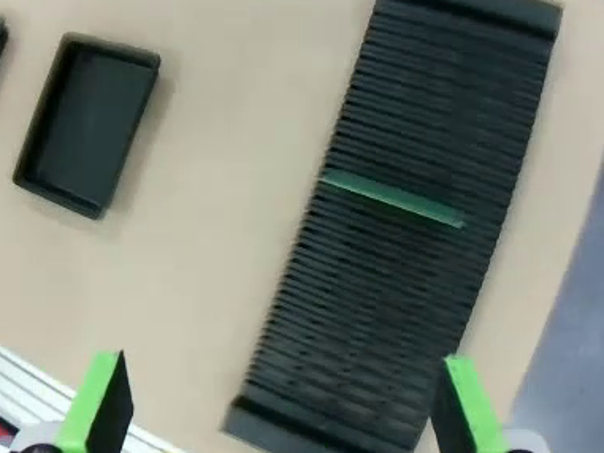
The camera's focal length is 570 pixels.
Input: Estimate how far from the lens the spot at pixel (438, 312) is. Answer in meters. No need to be exact.
Output: 0.50 metres
Input: farther from camera: the spot at pixel (482, 119) or the spot at pixel (590, 334)?
Output: the spot at pixel (590, 334)
Input: Which sits further from the lens, the spot at pixel (565, 412) or the spot at pixel (165, 292)?
Output: the spot at pixel (565, 412)
Input: How far are the spot at pixel (165, 292) and the spot at pixel (590, 334) from each other? Answer in meters. No need to be exact.
Output: 1.14 metres
Input: i need the depth for the spot at pixel (332, 84)
Answer in meters. No need to be exact.
Output: 0.55 metres
